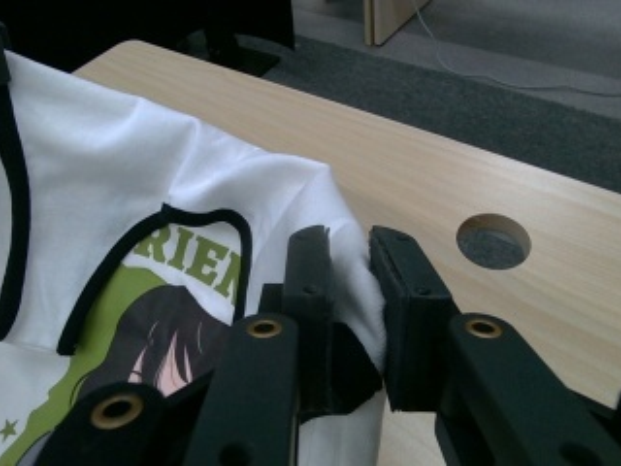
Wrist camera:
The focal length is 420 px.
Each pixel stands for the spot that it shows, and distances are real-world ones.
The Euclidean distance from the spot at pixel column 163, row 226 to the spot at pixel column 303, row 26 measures 195.6 cm.
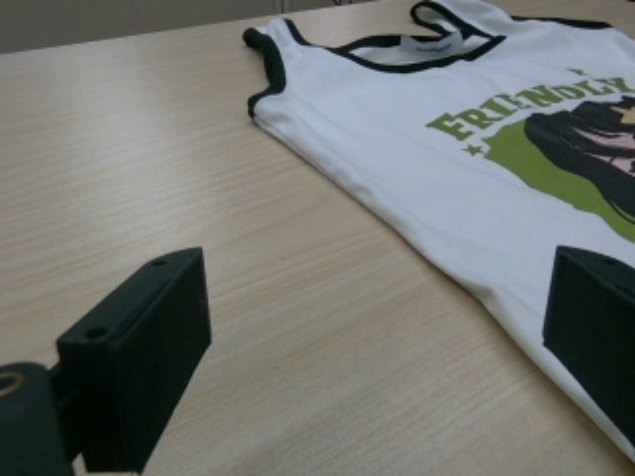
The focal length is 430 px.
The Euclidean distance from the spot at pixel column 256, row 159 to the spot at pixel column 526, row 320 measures 16.2 cm.
